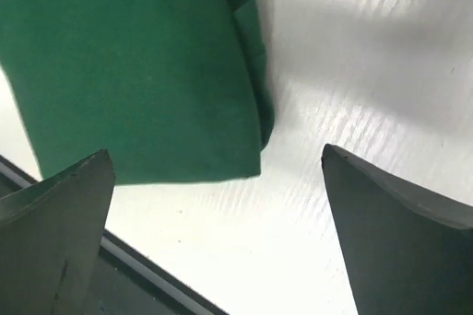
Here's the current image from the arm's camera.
Prompt: Going 20 centimetres along the direction the fingers point: short of the cloth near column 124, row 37 still?
1: No
2: Yes
Response: 1

Prompt: Need the left-right offset of the cloth wrt the fingertips.
1: 6.0 centimetres right
2: 6.0 centimetres left
Response: 2

